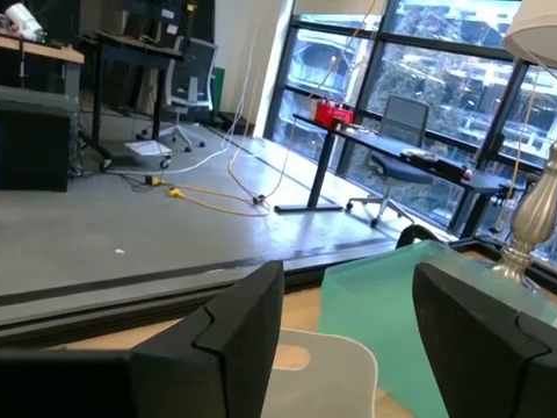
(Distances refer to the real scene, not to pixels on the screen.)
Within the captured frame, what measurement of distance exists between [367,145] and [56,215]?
5.884ft

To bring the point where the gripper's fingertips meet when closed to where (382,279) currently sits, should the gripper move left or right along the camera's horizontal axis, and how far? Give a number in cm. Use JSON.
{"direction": "right", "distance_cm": 10.9}

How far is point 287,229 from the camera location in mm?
2687

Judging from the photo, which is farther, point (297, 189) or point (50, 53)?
point (297, 189)

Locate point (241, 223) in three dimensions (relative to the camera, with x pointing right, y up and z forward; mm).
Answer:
(-241, -99, 2593)

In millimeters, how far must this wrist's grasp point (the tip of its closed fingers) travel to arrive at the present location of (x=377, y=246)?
2751

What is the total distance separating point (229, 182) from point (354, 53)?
6.605ft

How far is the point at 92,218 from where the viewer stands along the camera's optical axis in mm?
2208

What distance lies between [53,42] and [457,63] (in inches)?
122.51

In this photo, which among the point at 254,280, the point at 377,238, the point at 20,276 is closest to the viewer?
the point at 254,280

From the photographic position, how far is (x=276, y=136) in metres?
4.84

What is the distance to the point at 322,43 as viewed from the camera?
13.984ft

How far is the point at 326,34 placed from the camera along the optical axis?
165.81 inches

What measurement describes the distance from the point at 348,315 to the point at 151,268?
67.01 inches

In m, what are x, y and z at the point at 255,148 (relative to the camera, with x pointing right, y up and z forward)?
(-0.255, 0.717, 4.479)

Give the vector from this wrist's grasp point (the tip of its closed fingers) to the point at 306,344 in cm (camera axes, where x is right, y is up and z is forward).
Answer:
(0.0, -7.3, 14.9)

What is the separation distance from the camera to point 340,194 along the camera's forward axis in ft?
11.83

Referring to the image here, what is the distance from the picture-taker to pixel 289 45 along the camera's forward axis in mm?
4603

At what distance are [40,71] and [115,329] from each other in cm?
272.3

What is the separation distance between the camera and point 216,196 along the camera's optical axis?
2912mm

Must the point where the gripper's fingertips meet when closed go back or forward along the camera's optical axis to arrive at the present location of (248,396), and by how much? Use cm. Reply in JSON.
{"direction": "back", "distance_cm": 3.4}

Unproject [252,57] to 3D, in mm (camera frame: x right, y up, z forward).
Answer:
(-310, 1860, 4668)

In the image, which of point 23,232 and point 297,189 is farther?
point 297,189

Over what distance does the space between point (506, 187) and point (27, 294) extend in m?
2.32

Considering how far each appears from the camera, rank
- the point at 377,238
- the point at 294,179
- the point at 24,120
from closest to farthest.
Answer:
the point at 24,120 → the point at 377,238 → the point at 294,179

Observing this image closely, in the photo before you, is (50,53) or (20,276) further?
(50,53)

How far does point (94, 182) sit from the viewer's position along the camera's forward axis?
2657 millimetres
